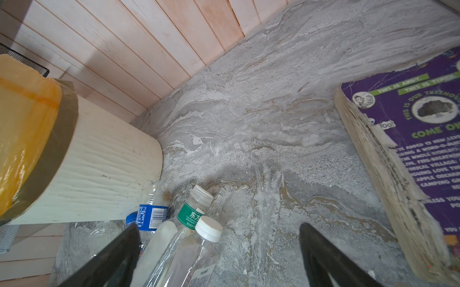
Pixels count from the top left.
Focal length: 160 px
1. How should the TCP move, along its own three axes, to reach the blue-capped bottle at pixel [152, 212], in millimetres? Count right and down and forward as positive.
-124, 165, 156
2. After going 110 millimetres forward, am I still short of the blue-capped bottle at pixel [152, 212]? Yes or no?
Yes
